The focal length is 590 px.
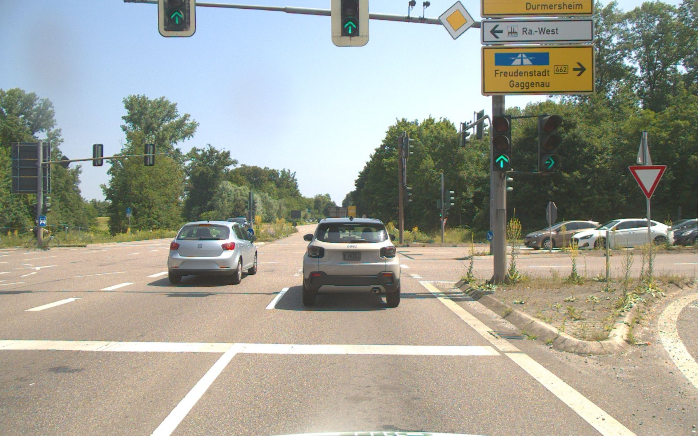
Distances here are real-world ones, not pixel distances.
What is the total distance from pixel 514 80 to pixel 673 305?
5.27 m

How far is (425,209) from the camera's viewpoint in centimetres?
6501

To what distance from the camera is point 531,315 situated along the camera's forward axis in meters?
8.79

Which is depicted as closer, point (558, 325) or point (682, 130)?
point (558, 325)

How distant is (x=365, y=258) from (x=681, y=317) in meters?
5.07

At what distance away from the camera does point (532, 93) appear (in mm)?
12547

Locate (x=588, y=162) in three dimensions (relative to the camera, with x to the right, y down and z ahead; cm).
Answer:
(1962, -419, 4934)

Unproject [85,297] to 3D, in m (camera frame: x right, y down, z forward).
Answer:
(-5.22, 1.53, 11.40)

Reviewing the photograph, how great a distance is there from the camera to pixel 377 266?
984cm

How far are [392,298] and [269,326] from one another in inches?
105

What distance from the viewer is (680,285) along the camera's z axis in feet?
41.7

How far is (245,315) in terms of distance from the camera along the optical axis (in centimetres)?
945

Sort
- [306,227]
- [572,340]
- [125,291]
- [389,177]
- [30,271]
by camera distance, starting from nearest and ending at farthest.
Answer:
1. [572,340]
2. [306,227]
3. [125,291]
4. [30,271]
5. [389,177]

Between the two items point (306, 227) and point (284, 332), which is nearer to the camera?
point (284, 332)

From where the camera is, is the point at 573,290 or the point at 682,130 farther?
the point at 682,130

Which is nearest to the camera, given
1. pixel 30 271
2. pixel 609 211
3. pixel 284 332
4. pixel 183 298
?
pixel 284 332

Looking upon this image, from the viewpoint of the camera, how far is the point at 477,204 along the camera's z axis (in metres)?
64.0

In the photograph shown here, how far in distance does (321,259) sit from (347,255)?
429 millimetres

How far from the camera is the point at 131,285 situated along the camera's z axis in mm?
13321

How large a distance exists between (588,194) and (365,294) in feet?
141

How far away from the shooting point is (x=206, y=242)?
13089 mm

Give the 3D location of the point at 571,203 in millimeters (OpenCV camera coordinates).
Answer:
(18192, -902, 49295)

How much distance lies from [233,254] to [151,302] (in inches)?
113
